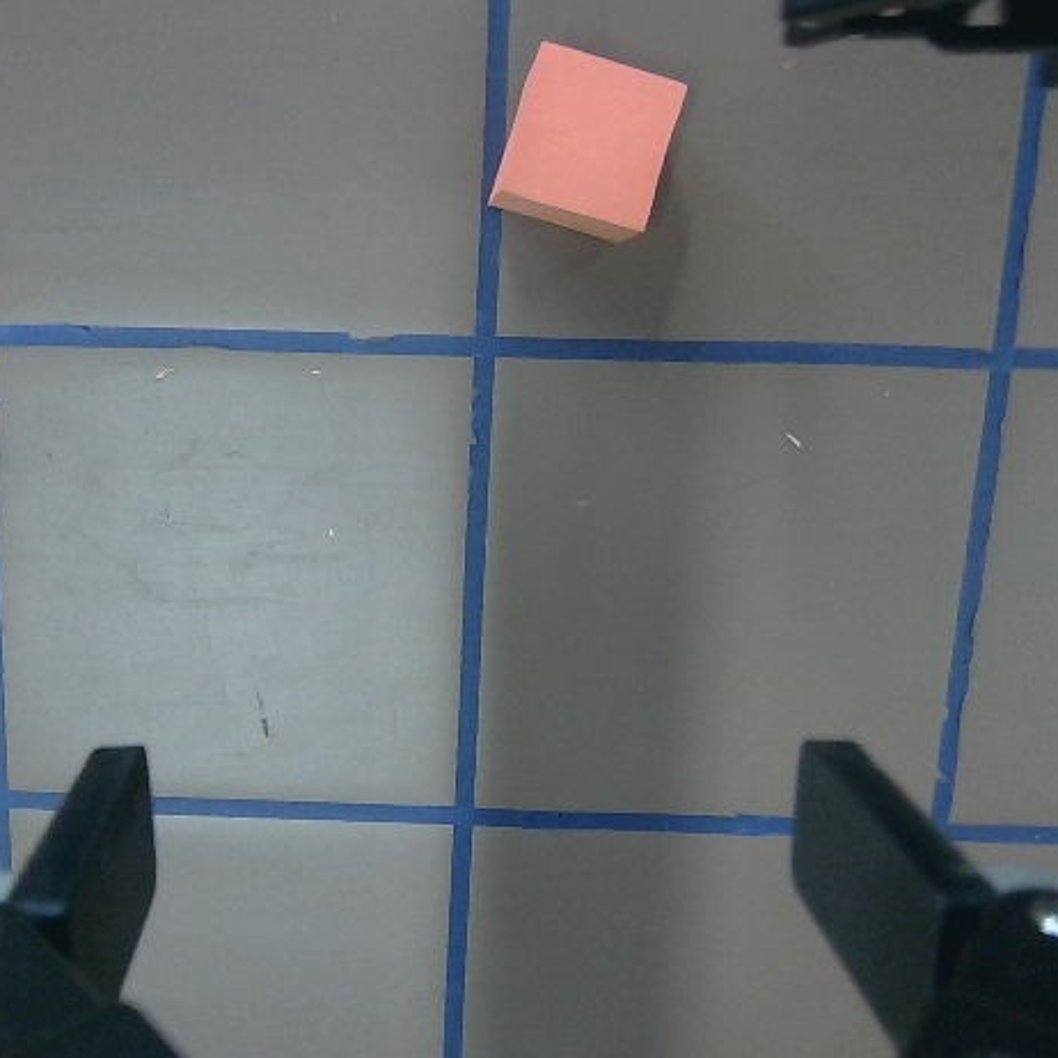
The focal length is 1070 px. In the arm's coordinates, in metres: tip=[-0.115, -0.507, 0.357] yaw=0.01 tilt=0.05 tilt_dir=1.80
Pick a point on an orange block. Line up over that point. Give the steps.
Orange block: pixel (596, 117)
Spot straight below the gripper: (443, 465)
Offset right in the image ≈ 0.061 m
Offset up in the image ≈ 0.146 m
Image right, in the arm's axes = (cos(yaw), sin(yaw)) = (cos(0.01), sin(0.01)) = (1.000, 0.010)
Image up, in the arm's axes = (-sin(yaw), cos(yaw)) = (-0.010, 1.000)
Move = offset right × image right + offset up × image up = 0.061 × (1.000, 0.010) + 0.146 × (-0.010, 1.000) = (0.060, 0.147) m
Goal = tip + move = (-0.115, -0.507) + (0.060, 0.147) = (-0.055, -0.360) m
Length of the move = √(0.060² + 0.147²) = 0.159 m
Lined up before moving (within 0.02 m)? 0.159 ≥ 0.02, so no
